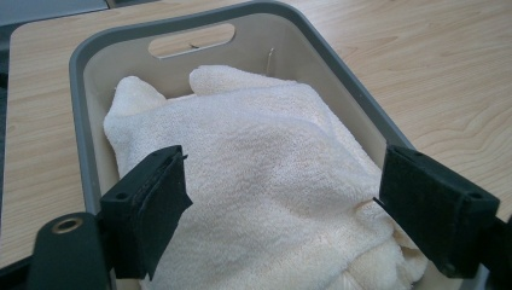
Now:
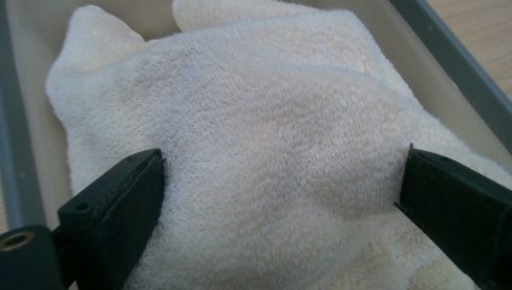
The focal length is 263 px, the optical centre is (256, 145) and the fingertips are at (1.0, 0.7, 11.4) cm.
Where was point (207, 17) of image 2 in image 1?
[213, 85]
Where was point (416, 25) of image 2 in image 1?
[352, 93]
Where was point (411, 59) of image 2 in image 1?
[352, 115]
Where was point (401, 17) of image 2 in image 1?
[344, 87]
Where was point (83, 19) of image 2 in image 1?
[127, 85]
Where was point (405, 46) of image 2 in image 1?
[348, 106]
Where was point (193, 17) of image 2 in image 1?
[204, 84]
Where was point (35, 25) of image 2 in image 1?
[95, 89]
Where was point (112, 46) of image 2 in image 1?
[146, 102]
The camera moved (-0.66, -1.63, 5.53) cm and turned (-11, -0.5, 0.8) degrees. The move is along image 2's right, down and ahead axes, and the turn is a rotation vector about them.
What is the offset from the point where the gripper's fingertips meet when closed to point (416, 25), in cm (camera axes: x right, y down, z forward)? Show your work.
In image 1: (352, 93)
Lens distortion: small
With the camera's turn undone = (352, 93) rotated by (11, 0.5, -0.8) degrees = (359, 36)
Parallax in x = 359 − 416 = -57 px
Pixels from centre = 359 − 256 = 103 px
Depth = (focal length × move right − pixels from centre × move ahead) ÷ parallax = (263 × (-0.66) − 103 × 5.53) ÷ (-57) = (-173.58 − 569.59) ÷ (-57) = -743.17 ÷ (-57) = 13.0 cm
Right of the camera = (x − centre x) × depth ÷ focal length = (416 − 256) × 13.0 ÷ 263 = 7.9 cm
Down from the camera = (y − centre y) × depth ÷ focal length = (25 − 145) × 13.0 ÷ 263 = -5.9 cm
From the fingertips = (right, down, depth) − fingertips = (7.9, -5.9, 13.0) − (1.0, 0.7, 11.4) = (6.9, -6.6, 1.6) cm
Would closing now pinch that exact spot? no
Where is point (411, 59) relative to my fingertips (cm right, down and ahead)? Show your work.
In image 1: (352, 115)
Lens distortion: small
With the camera's turn undone = (352, 115) rotated by (11, 0.5, -0.8) degrees = (358, 60)
Parallax in x = 358 − 411 = -53 px
Pixels from centre = 358 − 256 = 102 px
Depth = (focal length × move right − pixels from centre × move ahead) ÷ parallax = (263 × (-0.66) − 102 × 5.53) ÷ (-53) = (-173.58 − 564.06) ÷ (-53) = -737.64 ÷ (-53) = 13.9 cm
Right of the camera = (x − centre x) × depth ÷ focal length = (411 − 256) × 13.9 ÷ 263 = 8.2 cm
Down from the camera = (y − centre y) × depth ÷ focal length = (59 − 145) × 13.9 ÷ 263 = -4.5 cm
From the fingertips = (right, down, depth) − fingertips = (8.2, -4.5, 13.9) − (1.0, 0.7, 11.4) = (7.2, -5.2, 2.5) cm
Would closing now pinch that exact spot? no
